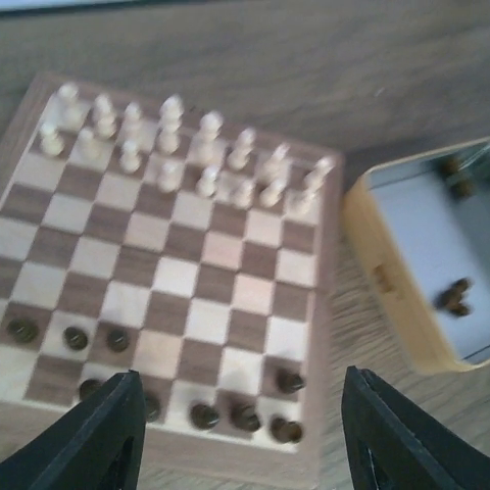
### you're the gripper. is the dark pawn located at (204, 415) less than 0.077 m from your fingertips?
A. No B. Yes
A.

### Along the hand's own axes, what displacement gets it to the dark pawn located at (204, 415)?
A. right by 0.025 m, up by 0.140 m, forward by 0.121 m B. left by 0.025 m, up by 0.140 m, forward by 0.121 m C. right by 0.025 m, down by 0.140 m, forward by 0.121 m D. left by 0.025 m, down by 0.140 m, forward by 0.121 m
D.

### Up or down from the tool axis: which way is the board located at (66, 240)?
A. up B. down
B.

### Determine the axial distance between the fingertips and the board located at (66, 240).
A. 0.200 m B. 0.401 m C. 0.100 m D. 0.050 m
A.

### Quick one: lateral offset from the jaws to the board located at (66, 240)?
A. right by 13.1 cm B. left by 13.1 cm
B.

